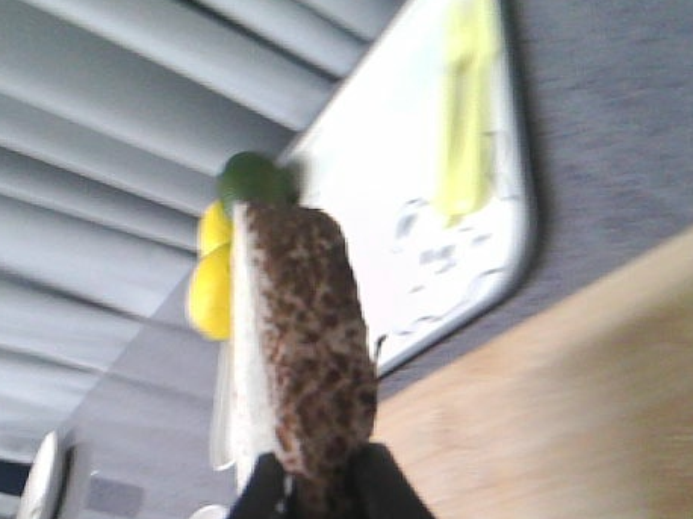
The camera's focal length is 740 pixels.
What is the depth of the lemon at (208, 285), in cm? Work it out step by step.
Actual size ≈ 7.2 cm
Edges: (208, 253), (208, 338)
Size in the image = 338 - 253 = 85 px
Distance from the camera = focal length * actual size / size in the image = 740 * 7.2 / 85 = 62.7 cm
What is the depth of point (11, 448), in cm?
156.0
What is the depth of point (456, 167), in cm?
41.1
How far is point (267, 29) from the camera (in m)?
0.61
